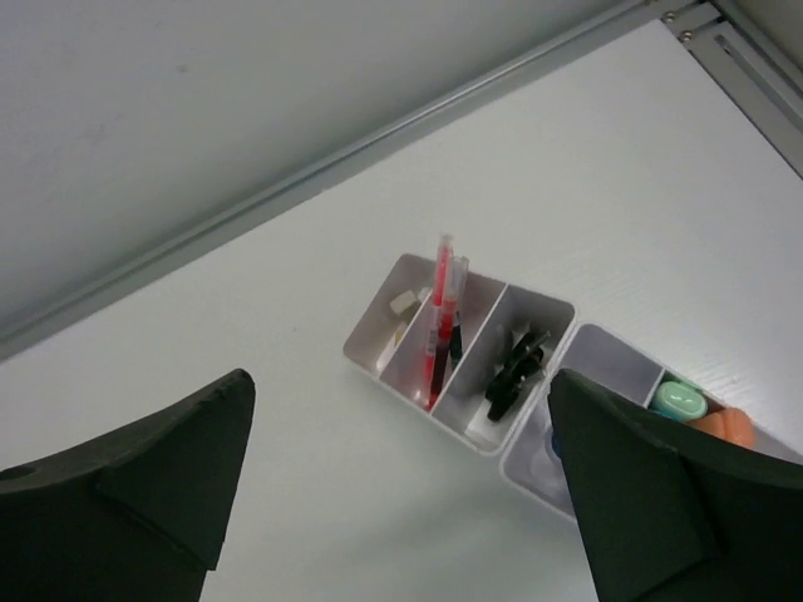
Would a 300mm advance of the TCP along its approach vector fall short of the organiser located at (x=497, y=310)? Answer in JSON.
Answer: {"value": false}
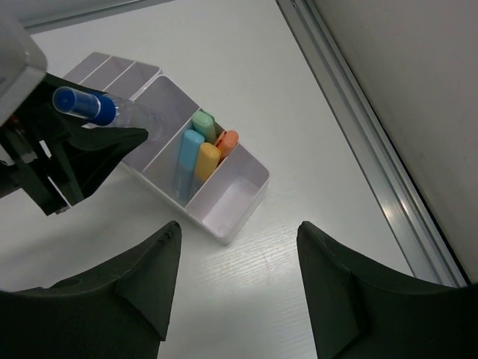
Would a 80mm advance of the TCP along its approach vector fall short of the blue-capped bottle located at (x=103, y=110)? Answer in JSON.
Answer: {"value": true}
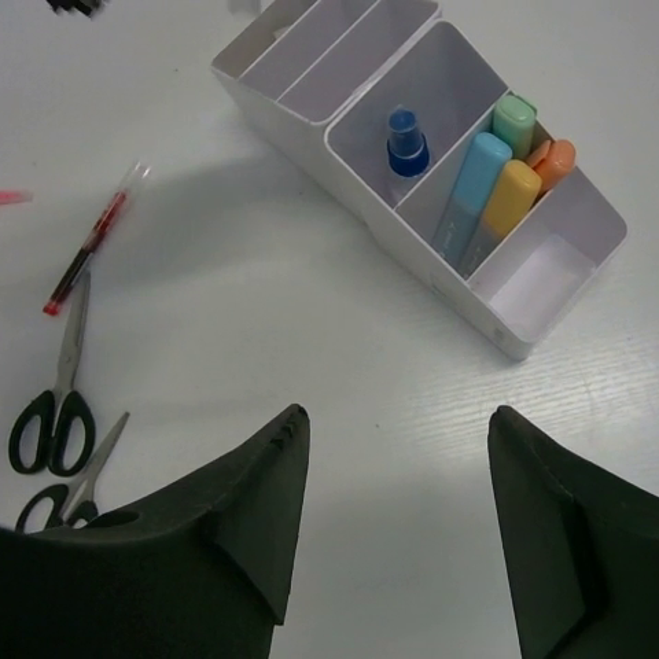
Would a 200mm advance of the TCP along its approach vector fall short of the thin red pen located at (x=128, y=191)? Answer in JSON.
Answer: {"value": true}
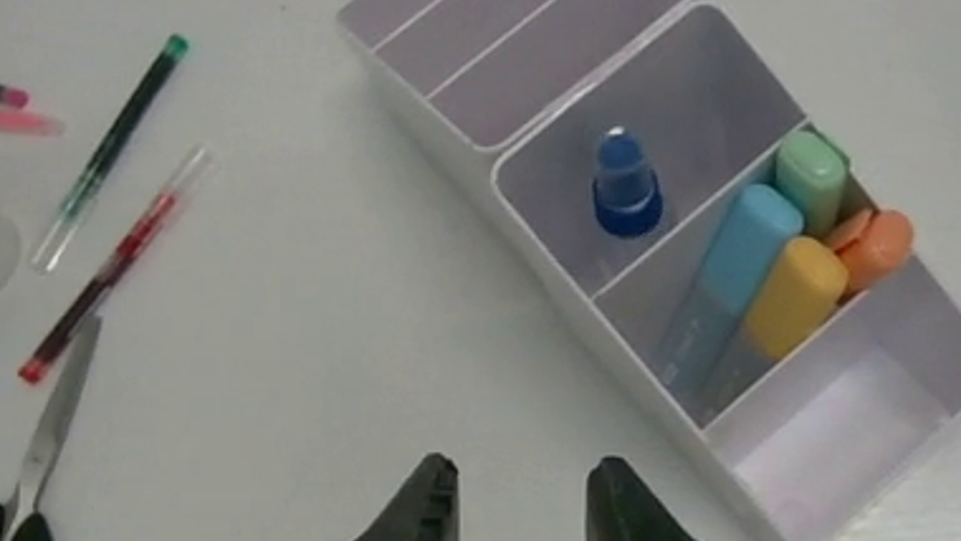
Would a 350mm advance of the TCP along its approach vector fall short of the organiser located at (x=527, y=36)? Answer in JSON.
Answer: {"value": false}
